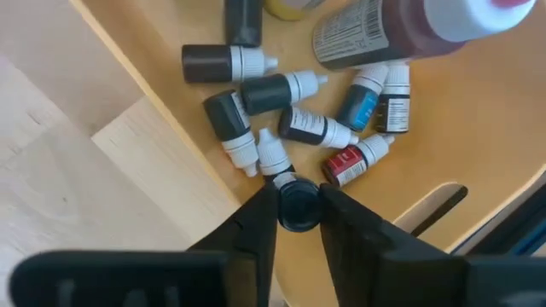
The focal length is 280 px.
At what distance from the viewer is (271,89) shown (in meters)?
0.143

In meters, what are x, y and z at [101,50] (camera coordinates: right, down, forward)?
(-0.088, -0.053, 0.141)

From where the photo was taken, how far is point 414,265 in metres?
0.048

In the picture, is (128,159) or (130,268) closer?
(130,268)

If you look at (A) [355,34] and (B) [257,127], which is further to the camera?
(B) [257,127]

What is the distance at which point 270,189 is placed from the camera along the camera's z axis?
0.096 m

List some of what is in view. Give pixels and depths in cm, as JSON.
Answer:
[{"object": "pale cap", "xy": [273, 158], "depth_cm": 15.2}, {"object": "tiny dark food coloring bottle", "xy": [296, 205], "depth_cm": 11.0}]

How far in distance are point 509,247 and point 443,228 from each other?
0.169 meters

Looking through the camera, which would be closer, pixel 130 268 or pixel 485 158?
pixel 130 268

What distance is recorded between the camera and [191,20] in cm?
14.7

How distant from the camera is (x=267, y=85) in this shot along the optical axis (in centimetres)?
14.3

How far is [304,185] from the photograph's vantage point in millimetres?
111

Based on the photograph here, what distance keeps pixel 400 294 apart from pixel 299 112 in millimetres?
109

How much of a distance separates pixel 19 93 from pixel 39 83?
0.011m

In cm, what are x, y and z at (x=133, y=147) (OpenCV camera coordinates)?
(-7.7, -0.3, 15.3)

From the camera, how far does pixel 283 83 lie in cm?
14.4

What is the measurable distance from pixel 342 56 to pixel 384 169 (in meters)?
0.074

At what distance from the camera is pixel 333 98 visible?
6.71 inches
